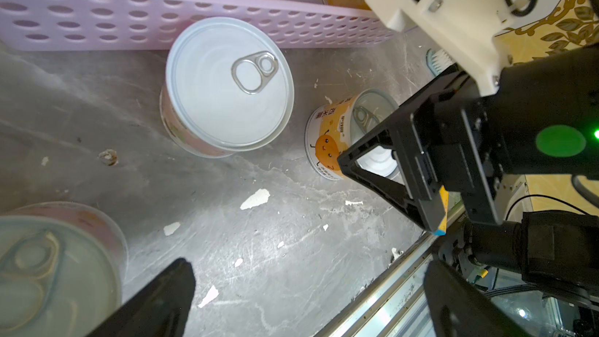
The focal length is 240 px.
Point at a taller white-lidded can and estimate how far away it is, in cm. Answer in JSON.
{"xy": [227, 103], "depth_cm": 14.2}
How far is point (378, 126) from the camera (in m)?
0.143
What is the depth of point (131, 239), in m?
0.157
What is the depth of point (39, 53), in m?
0.143
